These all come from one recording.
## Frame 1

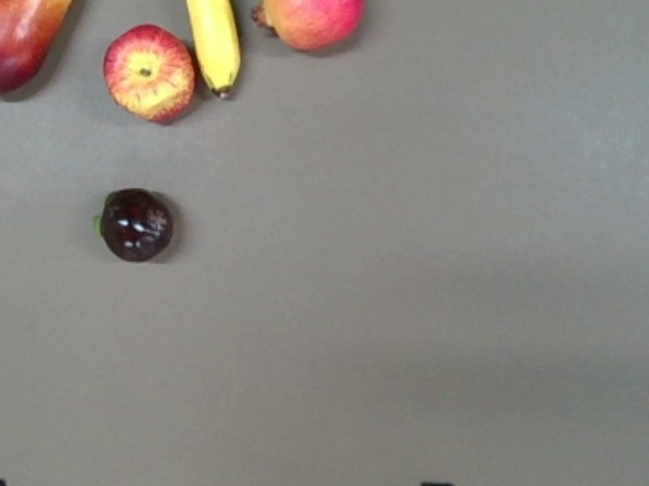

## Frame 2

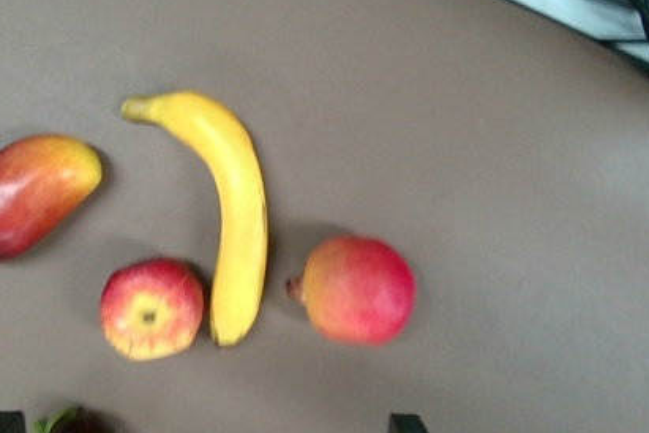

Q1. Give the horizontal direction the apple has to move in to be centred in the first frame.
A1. right

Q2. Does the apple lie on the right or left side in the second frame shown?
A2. left

